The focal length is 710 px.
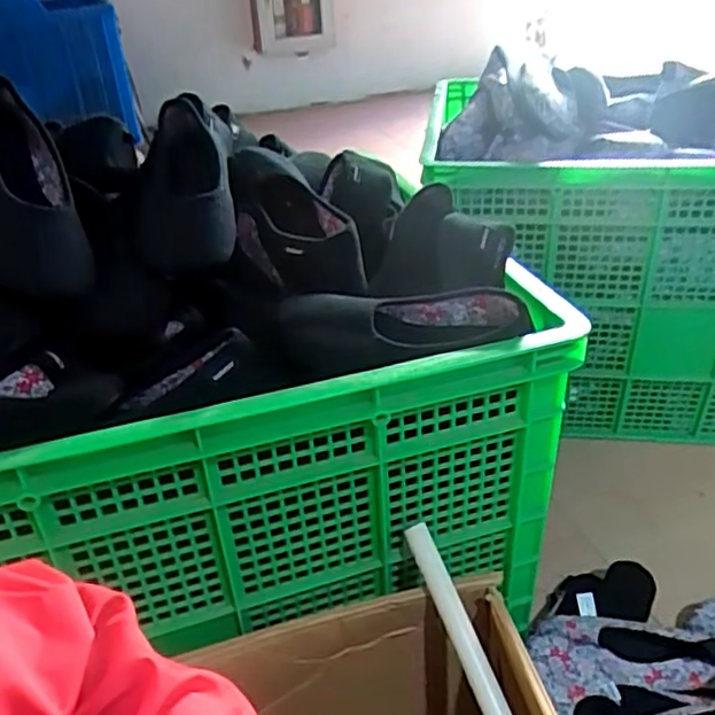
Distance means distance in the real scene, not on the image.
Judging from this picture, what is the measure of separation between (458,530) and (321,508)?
16.9 cm

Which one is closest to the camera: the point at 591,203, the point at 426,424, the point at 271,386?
the point at 271,386

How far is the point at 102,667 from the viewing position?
330 millimetres

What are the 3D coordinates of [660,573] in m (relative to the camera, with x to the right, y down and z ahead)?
(0.452, 0.322, 1.054)

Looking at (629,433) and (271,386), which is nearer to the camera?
(271,386)

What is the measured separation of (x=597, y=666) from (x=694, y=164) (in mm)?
746

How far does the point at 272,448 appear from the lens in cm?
62.5

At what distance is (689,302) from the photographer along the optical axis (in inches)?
45.63

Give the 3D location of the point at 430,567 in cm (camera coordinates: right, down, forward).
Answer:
(7.3, 20.9, 69.8)

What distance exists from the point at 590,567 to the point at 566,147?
2.128 ft

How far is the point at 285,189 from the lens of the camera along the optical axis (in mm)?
808

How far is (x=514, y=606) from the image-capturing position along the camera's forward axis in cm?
84.2

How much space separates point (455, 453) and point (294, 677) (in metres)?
0.278

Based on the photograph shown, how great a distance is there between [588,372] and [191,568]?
83.3 cm

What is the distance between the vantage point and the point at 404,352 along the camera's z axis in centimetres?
62.6

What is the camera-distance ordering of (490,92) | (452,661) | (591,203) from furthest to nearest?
(490,92) > (591,203) > (452,661)

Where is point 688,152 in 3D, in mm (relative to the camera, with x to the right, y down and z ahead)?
(511, -317, 1115)

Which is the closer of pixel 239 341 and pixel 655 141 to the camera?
pixel 239 341

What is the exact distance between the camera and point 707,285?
3.746 ft

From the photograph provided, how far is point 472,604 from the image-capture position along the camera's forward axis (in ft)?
2.323

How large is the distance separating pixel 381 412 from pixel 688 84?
985mm

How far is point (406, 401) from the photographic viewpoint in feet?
2.117
